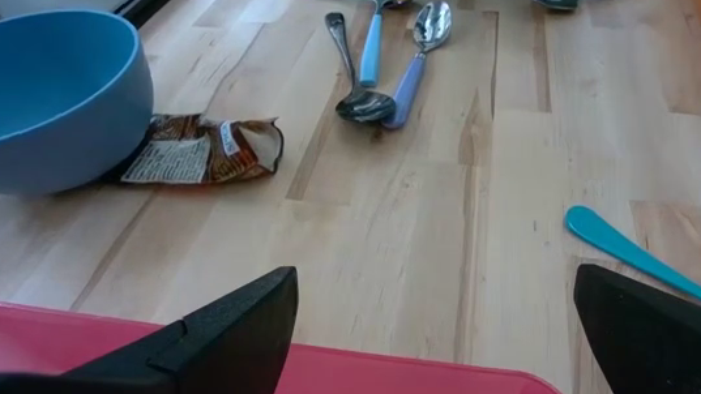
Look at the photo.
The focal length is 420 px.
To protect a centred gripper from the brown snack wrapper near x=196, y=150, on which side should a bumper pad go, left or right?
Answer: Left.
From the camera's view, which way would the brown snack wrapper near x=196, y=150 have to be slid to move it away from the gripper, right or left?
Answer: Left.
